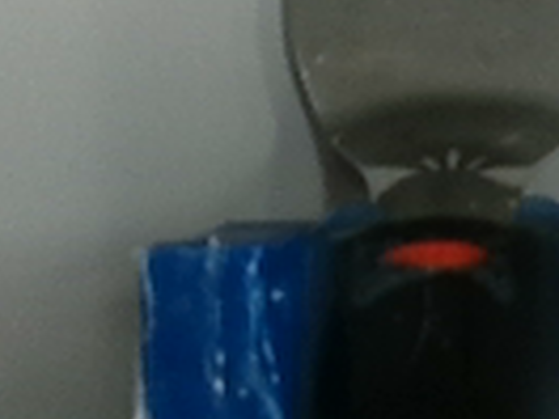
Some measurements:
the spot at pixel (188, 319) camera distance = 0.11 metres
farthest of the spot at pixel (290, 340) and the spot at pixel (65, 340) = the spot at pixel (65, 340)
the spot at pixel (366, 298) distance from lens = 0.12 metres
